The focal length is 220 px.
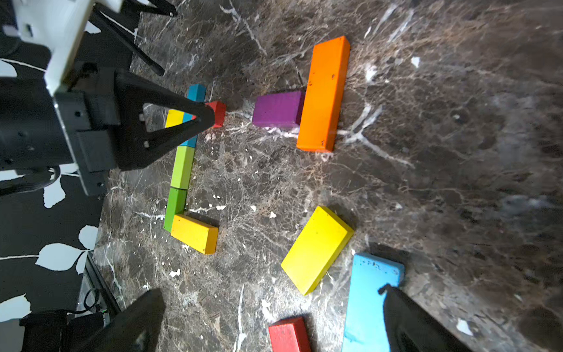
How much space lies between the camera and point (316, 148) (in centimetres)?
18.4

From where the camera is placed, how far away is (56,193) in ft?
1.871

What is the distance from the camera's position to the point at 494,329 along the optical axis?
12.0 centimetres

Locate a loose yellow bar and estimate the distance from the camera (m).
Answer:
[318, 248], 0.171 m

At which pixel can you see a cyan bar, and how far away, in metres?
(368, 308), 0.144 metres

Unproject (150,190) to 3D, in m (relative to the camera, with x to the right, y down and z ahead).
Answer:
(-0.257, 0.027, 0.413)

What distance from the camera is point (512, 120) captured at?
0.417 ft

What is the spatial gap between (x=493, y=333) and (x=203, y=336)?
0.266m

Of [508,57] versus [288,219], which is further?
[288,219]

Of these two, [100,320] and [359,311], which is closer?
[359,311]

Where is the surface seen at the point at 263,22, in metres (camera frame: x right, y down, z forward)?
(-0.023, -0.178, 0.271)

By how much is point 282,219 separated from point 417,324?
0.472 feet

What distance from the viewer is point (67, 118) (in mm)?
116

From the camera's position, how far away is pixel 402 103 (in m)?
0.162

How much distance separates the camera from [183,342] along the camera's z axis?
280mm

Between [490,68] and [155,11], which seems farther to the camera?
[155,11]

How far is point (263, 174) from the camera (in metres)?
0.235

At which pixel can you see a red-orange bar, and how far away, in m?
(288, 340), 0.175 m

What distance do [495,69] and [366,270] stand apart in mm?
136

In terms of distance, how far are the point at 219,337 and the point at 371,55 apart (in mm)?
301
